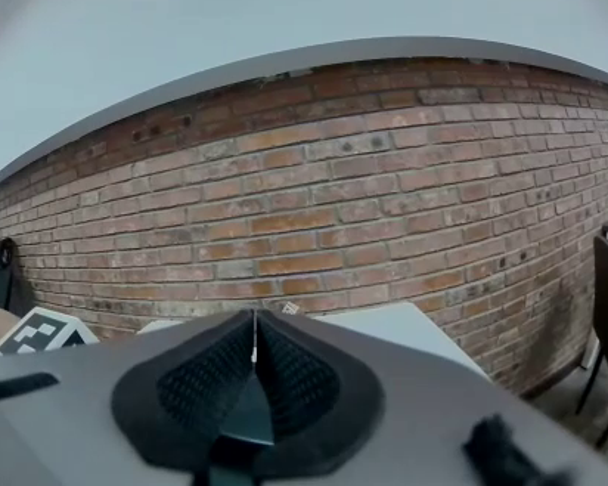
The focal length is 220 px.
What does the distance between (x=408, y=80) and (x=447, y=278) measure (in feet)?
1.937

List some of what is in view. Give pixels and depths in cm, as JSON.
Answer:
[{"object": "brick wall", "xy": [371, 194], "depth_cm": 60.2}]

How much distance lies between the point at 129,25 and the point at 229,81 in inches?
16.58

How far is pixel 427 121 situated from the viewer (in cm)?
57.2

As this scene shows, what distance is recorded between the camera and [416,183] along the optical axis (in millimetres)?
601

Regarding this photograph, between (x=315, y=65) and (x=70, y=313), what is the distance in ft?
4.437

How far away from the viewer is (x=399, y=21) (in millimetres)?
392

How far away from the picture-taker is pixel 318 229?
61.3cm

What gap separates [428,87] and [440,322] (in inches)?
27.67

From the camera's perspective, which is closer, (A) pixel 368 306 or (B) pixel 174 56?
(B) pixel 174 56

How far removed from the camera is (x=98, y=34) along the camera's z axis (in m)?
0.339

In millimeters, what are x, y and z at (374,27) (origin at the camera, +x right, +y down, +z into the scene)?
(202, -502, 394)

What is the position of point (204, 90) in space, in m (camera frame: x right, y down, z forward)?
(-0.289, -0.461, 0.530)

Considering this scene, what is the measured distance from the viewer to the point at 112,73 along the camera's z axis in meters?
0.376

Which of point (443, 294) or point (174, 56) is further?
point (443, 294)

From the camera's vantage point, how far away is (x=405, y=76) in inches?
21.46

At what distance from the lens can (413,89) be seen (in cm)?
55.3
